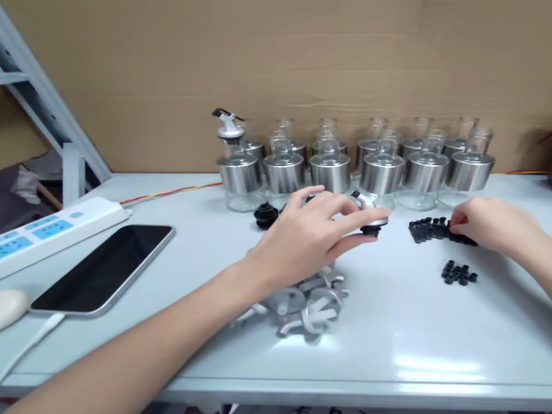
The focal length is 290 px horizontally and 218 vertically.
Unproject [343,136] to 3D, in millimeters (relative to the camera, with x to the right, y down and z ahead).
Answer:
(113, -155, 458)

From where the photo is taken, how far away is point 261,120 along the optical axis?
0.464m

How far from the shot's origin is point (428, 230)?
36.2 cm

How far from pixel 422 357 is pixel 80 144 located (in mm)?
624

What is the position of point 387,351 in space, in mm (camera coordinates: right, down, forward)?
(97, 161, 256)

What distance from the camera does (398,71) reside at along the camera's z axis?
37.1cm

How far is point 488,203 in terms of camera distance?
0.280 m

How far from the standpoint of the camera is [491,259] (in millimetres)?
308

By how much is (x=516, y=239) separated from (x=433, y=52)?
33.3 cm

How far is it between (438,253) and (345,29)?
1.302 ft

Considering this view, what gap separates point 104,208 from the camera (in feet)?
1.507

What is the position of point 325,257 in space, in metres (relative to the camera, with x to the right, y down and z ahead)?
(0.043, 0.054, 0.247)

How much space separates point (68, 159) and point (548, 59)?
761mm

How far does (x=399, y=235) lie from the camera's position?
1.191 feet

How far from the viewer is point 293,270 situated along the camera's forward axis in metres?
0.243

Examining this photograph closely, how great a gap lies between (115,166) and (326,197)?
49.7cm

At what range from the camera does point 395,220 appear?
1.286ft
